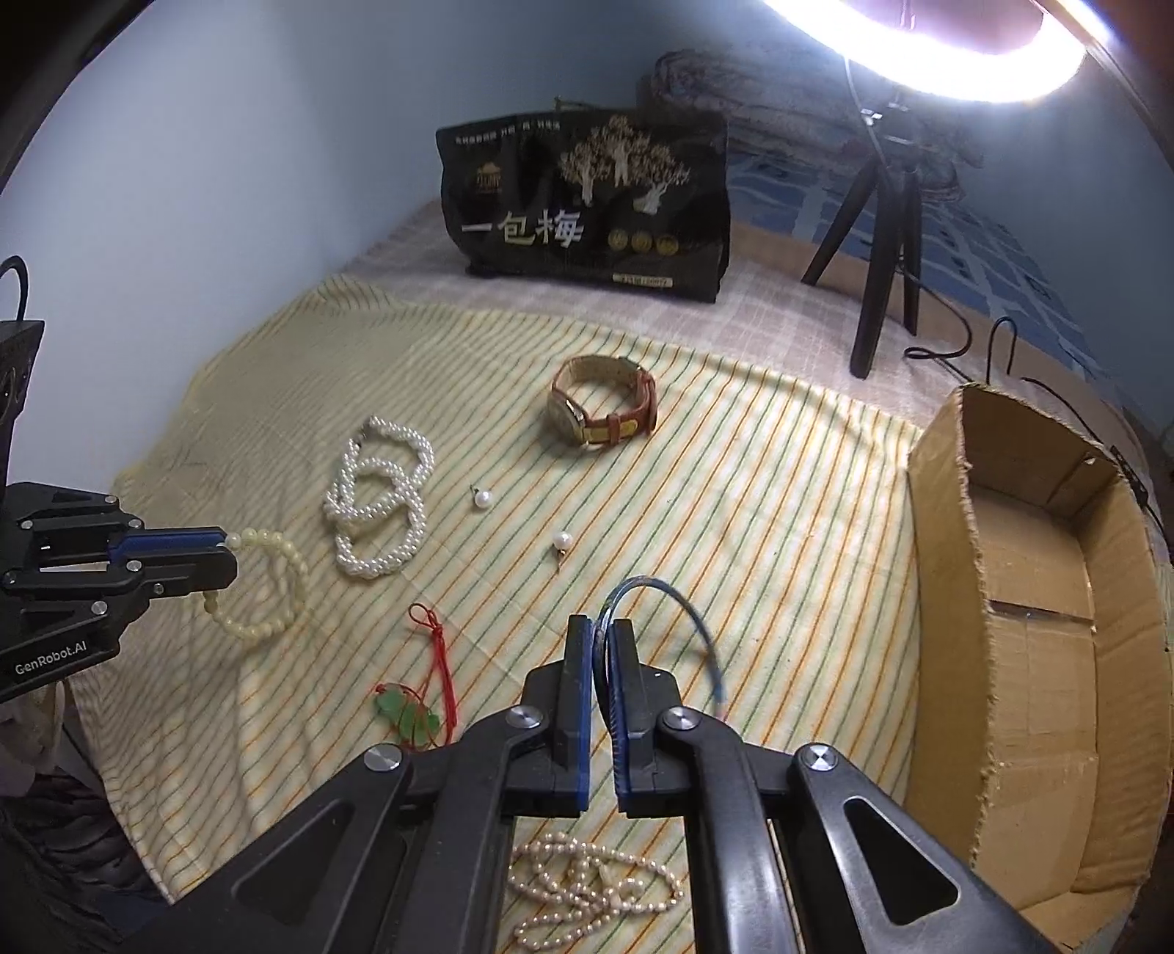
(1) Width across the brown-strapped watch, please. [cm] No need to be exact. Format: JSON
Solution: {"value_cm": 6}
(2) Which is nearest the camera out of the brown-strapped watch and the black snack bag? Format: JSON
Solution: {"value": "brown-strapped watch"}
